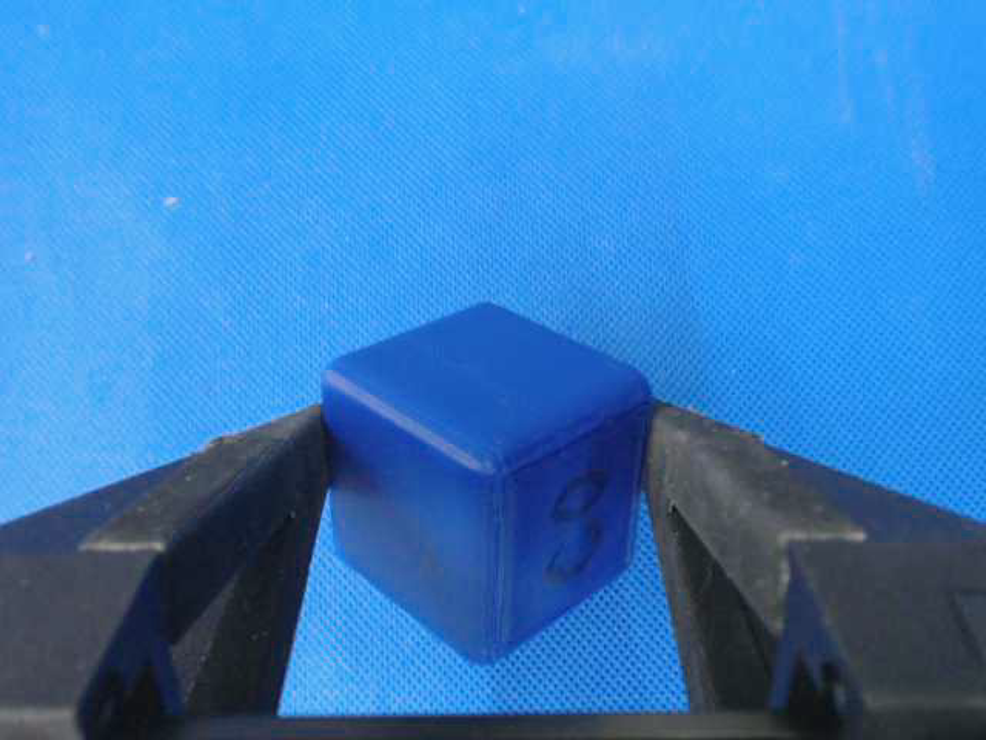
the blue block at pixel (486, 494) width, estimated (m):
0.047
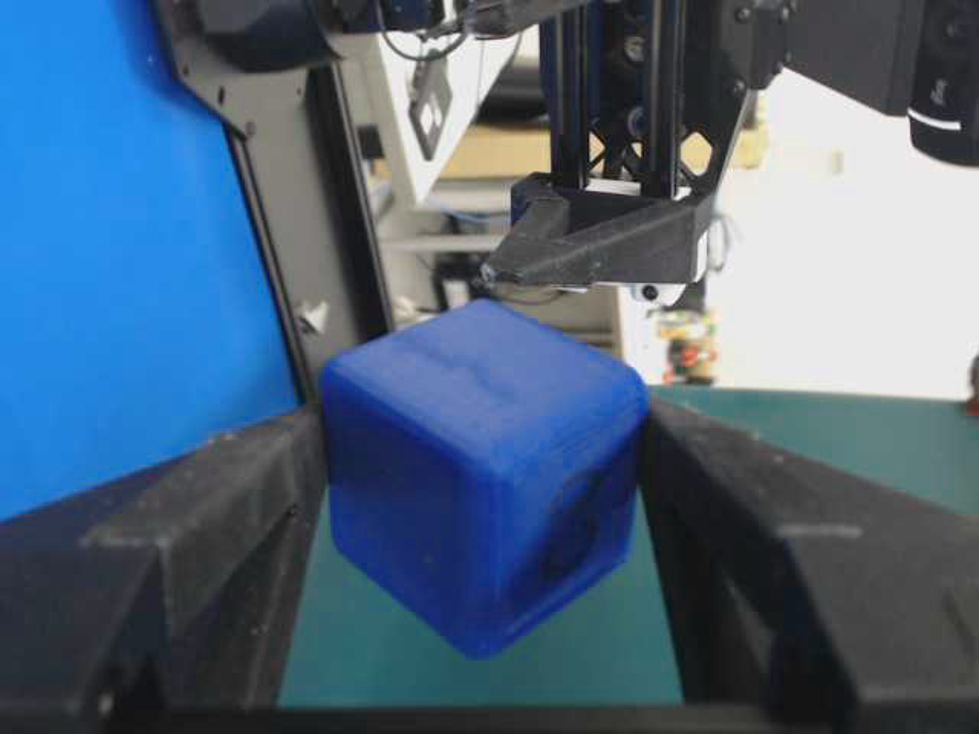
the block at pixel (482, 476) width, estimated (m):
0.054
